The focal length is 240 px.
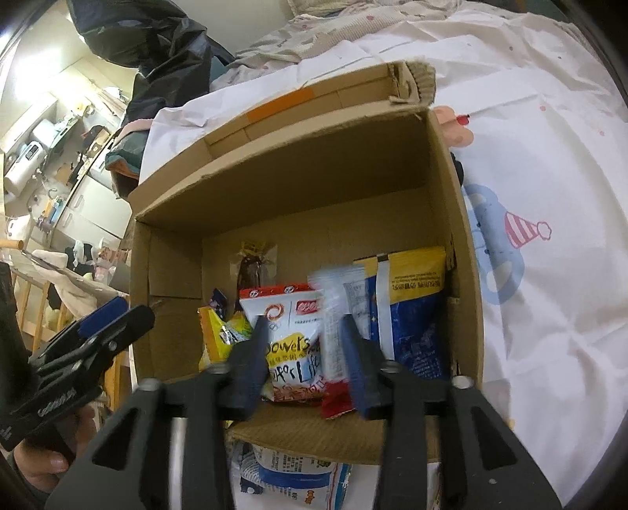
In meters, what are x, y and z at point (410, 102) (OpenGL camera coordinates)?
(0.060, 0.089, -0.105)

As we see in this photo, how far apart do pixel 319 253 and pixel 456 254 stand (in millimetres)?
131

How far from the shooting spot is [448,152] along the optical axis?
0.303 feet

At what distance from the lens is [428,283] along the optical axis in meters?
0.148

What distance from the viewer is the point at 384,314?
0.157 meters

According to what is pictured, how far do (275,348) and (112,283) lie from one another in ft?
5.606

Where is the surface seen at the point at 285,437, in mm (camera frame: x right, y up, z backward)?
(-12, -111, -123)

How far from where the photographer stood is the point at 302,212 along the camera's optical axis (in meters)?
0.236

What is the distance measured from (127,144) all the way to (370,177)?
550mm

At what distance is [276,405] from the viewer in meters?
0.171

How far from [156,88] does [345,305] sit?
0.763 meters

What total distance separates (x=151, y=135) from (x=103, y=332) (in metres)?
0.538

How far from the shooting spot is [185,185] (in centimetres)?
17.4

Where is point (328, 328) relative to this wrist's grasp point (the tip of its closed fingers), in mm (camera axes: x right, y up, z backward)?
(15, -8, -24)

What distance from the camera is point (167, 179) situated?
0.258 meters

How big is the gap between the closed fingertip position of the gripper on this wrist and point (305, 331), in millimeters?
36

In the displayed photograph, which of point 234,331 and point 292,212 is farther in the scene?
point 292,212

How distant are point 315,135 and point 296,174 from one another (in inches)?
1.79

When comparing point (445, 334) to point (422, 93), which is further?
point (445, 334)

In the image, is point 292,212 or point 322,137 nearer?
point 322,137

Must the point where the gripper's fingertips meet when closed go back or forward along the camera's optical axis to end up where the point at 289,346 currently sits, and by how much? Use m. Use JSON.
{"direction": "forward", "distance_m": 0.032}

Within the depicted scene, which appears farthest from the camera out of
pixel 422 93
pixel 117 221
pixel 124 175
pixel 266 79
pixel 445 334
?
pixel 117 221

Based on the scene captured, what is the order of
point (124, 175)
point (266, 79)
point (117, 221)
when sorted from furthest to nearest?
point (117, 221)
point (266, 79)
point (124, 175)

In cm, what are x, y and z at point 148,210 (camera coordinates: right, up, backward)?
(-15.2, 4.9, -19.7)

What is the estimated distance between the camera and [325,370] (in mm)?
151

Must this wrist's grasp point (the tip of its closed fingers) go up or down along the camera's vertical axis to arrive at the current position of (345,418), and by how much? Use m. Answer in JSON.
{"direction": "down", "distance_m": 0.073}

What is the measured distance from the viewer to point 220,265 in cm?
27.7
